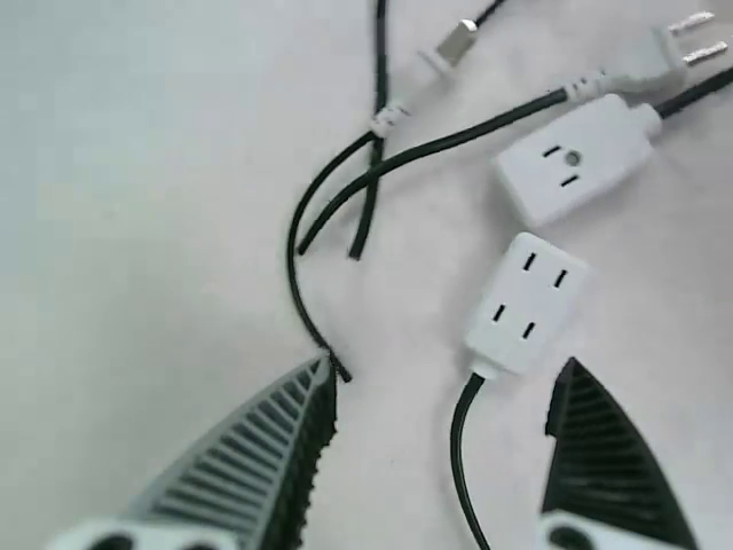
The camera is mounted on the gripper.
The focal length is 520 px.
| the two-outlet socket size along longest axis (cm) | 4.9 |
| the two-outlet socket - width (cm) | 3.0 |
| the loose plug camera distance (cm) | 17.8 |
